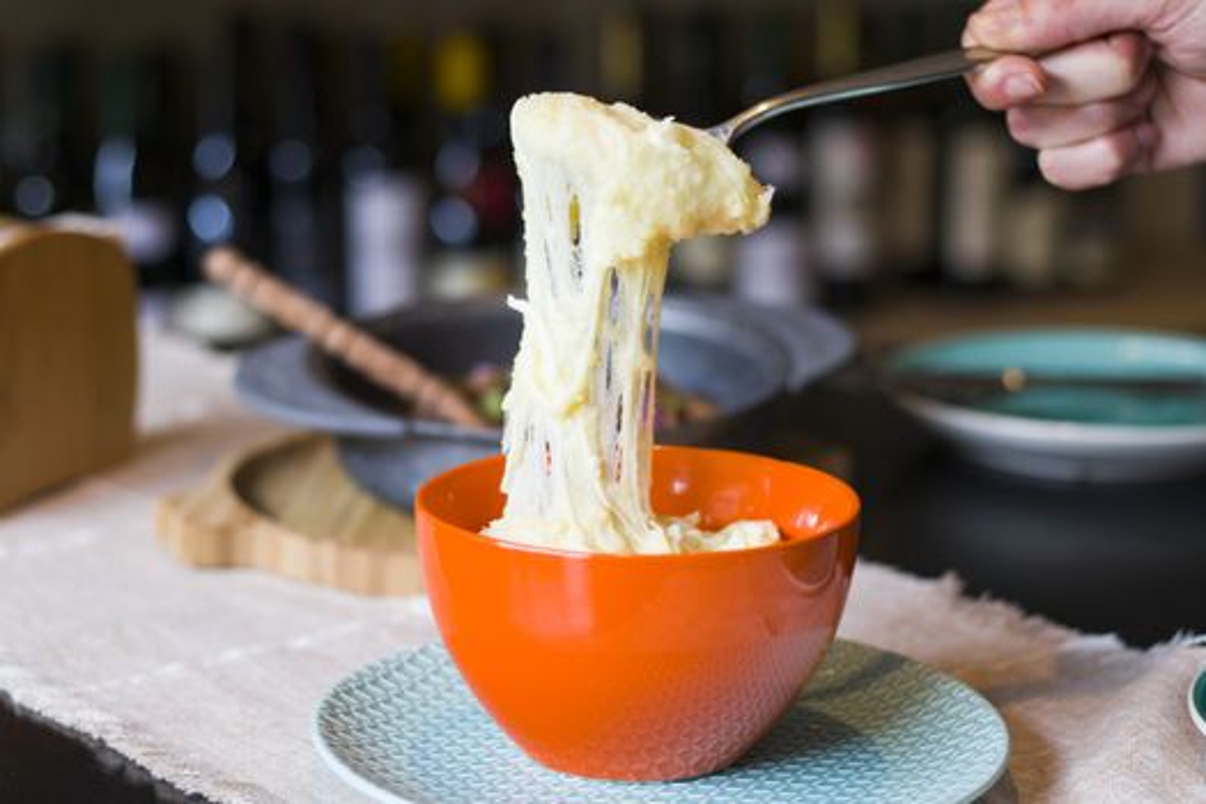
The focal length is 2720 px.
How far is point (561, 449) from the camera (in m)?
0.877
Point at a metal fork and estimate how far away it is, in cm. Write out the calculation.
Location: (857, 88)
Edge pixels: (708, 129), (1000, 53)
Span in pixels = sqrt((1000 - 708)^2 + (129 - 53)^2) = 302 px
True span: about 10.7 cm
Depth = focal length * true span / span in pixels = 2720 * 10.7 / 302 = 96.4 cm
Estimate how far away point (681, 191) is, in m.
0.849
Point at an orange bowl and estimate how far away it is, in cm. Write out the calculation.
Location: (642, 619)
Edge pixels: (444, 642), (848, 586)
Span in pixels = sqrt((848 - 444)^2 + (642 - 586)^2) = 408 px
True span: about 12.6 cm
Depth = focal length * true span / span in pixels = 2720 * 12.6 / 408 = 84.0 cm
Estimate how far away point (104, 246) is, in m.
1.219
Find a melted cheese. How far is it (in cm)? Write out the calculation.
Location: (605, 320)
Edge pixels: (586, 550), (619, 104)
Span in pixels = sqrt((619 - 586)^2 + (550 - 104)^2) = 447 px
True span: about 14.3 cm
Depth = focal length * true span / span in pixels = 2720 * 14.3 / 447 = 87.0 cm
